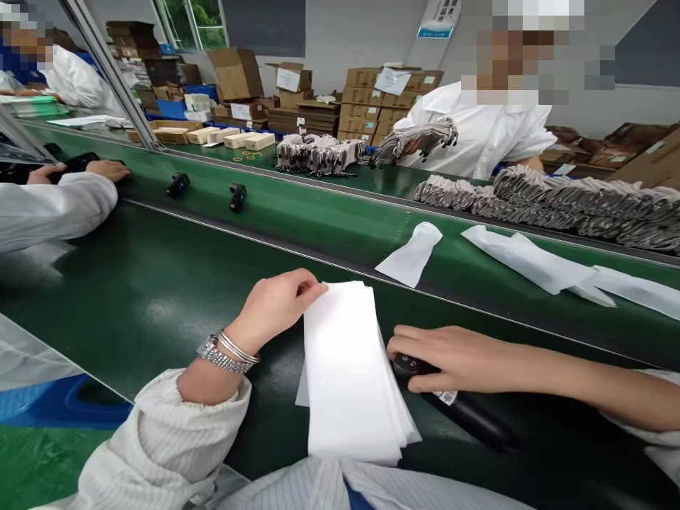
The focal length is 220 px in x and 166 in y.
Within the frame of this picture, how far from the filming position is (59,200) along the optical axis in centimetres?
33.8

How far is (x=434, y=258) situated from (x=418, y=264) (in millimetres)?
111

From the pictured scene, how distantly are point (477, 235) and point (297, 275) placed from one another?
0.452 m

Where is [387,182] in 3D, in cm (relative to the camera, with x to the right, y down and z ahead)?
(18.9, -39.6, 95.8)

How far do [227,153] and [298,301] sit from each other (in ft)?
3.549

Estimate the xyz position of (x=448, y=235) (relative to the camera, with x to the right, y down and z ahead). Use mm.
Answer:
(259, -63, 590)

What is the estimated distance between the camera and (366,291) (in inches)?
13.64

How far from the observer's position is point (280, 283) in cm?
25.8

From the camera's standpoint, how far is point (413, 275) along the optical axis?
43.1 cm

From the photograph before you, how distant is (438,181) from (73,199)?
0.834 m

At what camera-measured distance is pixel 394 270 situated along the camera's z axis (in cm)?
42.8

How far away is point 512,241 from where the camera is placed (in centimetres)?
51.4

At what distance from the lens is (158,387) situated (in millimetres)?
190

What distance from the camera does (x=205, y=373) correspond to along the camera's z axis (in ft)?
0.624

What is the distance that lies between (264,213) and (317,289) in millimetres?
375

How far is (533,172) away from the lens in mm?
580

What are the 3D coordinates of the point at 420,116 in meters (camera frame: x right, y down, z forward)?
(0.282, -0.658, 0.859)
